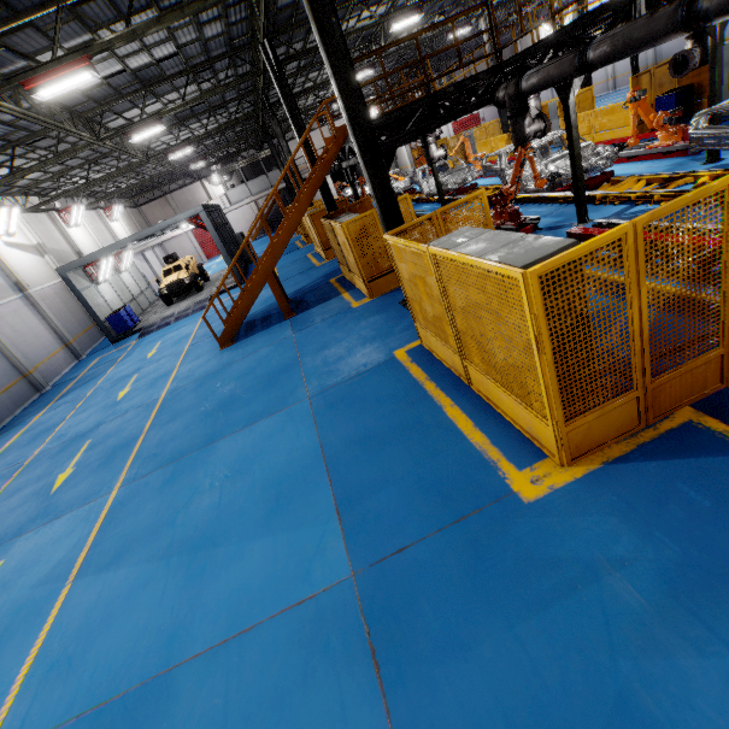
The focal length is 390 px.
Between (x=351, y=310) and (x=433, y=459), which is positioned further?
(x=351, y=310)

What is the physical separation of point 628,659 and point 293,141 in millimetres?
50562

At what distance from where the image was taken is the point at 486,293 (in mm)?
4012

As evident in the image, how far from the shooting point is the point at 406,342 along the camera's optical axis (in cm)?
798

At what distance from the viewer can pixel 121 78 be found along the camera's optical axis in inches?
553

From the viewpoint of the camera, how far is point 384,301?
10.5 m

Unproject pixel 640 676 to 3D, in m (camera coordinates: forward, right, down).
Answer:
(2.61, 1.83, 2.07)

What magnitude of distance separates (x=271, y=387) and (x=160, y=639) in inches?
199

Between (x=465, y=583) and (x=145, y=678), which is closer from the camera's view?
(x=465, y=583)

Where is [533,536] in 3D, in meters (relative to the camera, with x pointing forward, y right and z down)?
(3.65, 1.57, 1.61)

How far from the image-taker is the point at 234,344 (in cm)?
1253

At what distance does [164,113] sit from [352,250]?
12.3m

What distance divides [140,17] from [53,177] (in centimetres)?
1585

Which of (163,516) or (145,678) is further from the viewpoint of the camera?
(163,516)

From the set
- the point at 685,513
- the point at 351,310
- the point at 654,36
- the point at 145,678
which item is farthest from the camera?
the point at 351,310

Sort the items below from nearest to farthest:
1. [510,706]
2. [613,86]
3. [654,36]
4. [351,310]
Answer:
[510,706] < [654,36] < [351,310] < [613,86]

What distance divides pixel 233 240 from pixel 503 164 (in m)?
19.5

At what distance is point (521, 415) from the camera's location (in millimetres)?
4614

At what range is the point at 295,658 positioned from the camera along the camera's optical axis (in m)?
3.51

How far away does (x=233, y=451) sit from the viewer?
6923mm

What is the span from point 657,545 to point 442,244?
377 cm

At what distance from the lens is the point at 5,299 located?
695 inches

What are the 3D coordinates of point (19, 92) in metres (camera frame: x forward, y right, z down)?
(11.33, -10.36, -8.19)
